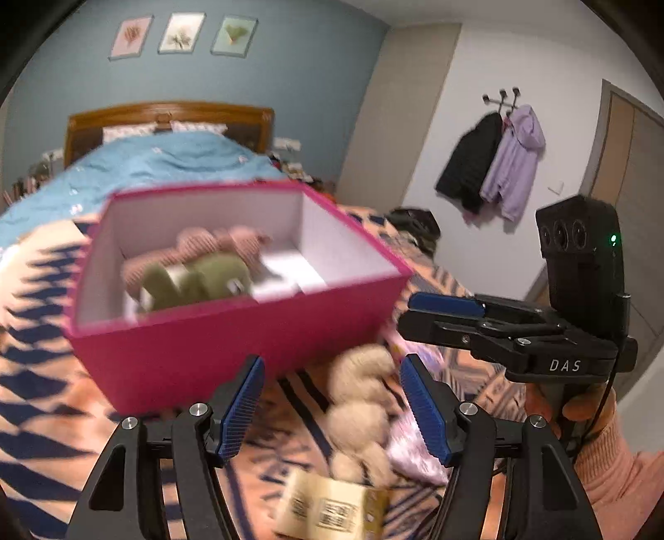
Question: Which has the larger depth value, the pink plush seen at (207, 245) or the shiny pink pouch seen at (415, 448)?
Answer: the pink plush

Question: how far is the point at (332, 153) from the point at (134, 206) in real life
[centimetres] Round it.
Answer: I get 235 centimetres.

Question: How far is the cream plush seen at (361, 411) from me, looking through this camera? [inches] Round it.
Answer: About 7 inches.

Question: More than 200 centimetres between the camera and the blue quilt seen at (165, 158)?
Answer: No.

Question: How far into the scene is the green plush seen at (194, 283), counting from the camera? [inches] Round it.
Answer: Around 8 inches.

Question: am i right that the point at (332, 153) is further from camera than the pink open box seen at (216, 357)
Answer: Yes.

